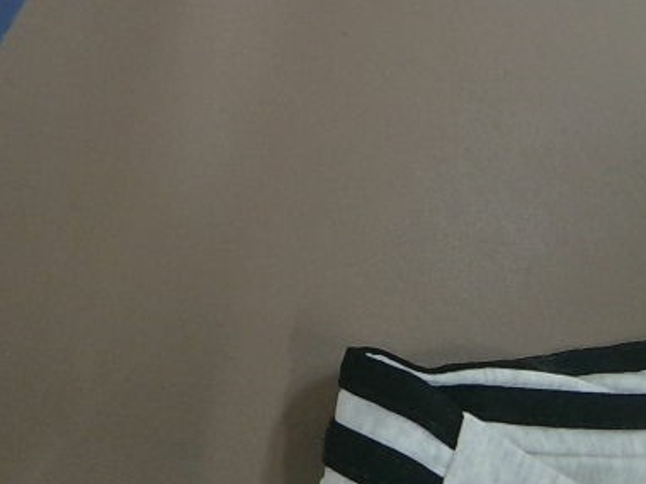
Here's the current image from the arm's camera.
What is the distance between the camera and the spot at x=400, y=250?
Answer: Maybe 27.9 centimeters.
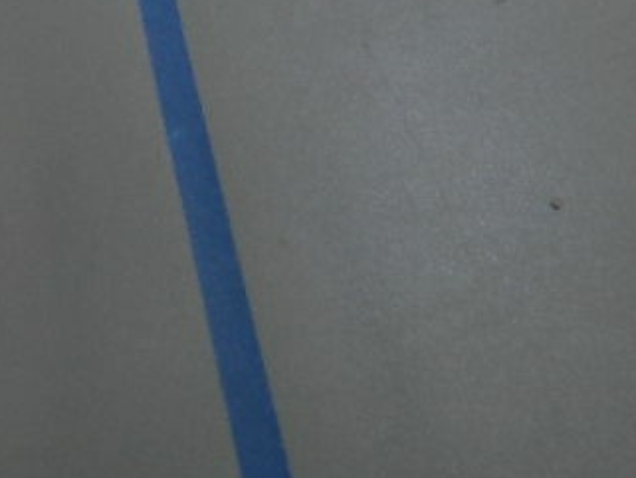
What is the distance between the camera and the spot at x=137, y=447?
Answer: Maybe 19.6 centimeters.
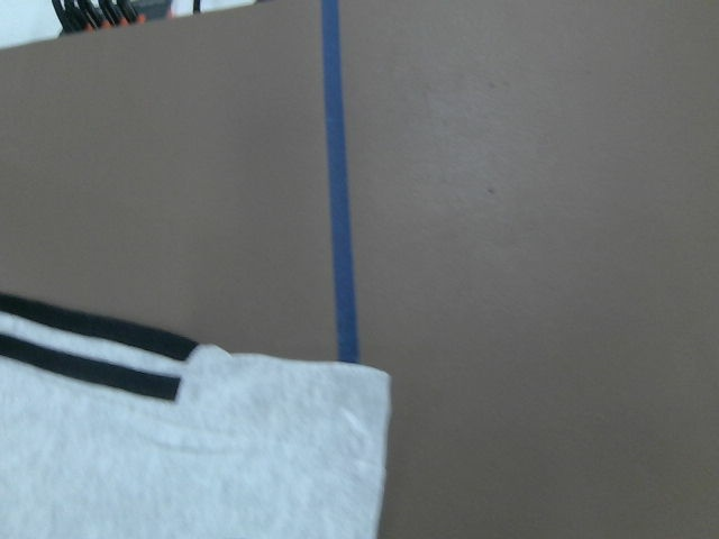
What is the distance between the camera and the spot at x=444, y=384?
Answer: Maybe 23.5 centimeters.
